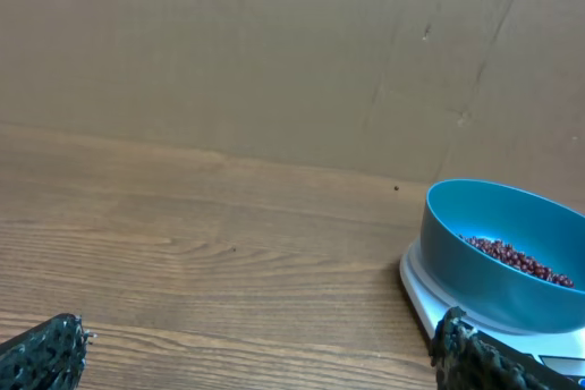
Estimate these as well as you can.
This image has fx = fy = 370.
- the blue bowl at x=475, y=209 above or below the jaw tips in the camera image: above
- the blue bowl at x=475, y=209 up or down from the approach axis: down
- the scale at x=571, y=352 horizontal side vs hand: right
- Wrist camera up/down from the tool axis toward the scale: down
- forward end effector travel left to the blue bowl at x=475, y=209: 282 millimetres
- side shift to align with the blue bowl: right by 227 millimetres
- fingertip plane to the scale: 150 millimetres
